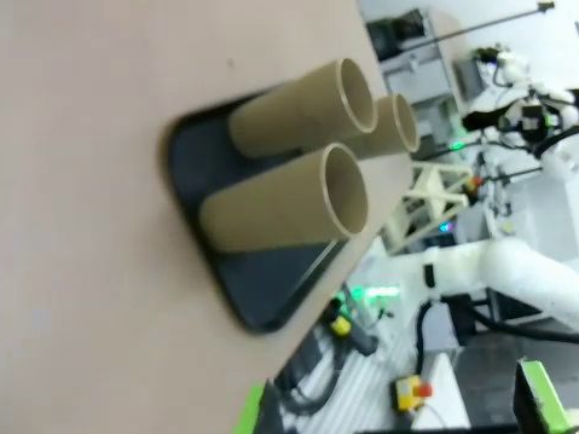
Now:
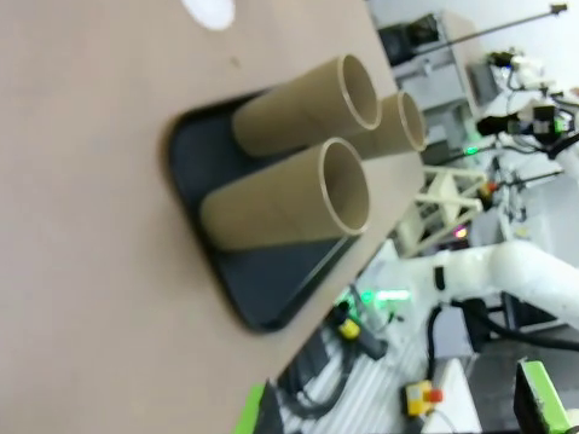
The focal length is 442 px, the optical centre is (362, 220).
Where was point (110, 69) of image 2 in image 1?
[109, 72]
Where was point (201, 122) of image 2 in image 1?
[198, 125]
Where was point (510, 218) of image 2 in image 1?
[495, 212]
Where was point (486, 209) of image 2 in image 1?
[472, 204]
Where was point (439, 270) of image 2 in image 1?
[429, 267]
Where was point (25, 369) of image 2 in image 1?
[33, 377]
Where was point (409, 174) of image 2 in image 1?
[400, 173]
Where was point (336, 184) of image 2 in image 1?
[335, 188]
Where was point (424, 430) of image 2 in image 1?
[415, 425]
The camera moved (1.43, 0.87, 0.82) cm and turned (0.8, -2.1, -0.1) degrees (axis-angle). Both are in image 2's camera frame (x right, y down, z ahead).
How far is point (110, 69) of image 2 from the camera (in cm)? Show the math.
In image 1: (109, 72)
Lens distortion: too large to triangulate
Estimated depth ≈ 35.3 cm
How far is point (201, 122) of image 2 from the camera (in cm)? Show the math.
In image 1: (198, 125)
Lens distortion: too large to triangulate
Estimated depth ≈ 45.3 cm
